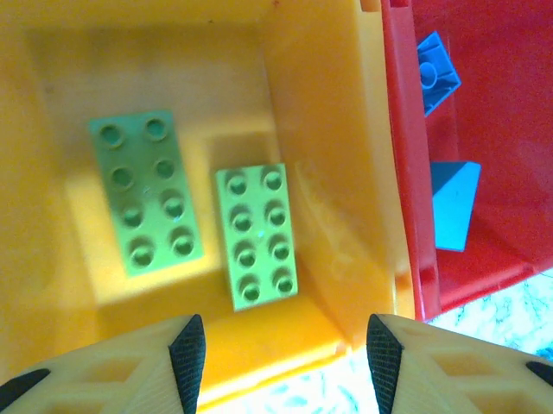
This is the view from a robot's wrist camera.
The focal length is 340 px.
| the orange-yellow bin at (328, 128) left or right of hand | right |
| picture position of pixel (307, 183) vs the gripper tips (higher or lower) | higher |
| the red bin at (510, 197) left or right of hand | right |
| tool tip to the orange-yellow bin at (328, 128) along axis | 54 millimeters |
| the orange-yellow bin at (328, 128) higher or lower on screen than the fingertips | higher |
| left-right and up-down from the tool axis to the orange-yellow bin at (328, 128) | right by 16 millimeters; up by 44 millimeters |
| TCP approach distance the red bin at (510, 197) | 104 millimeters |
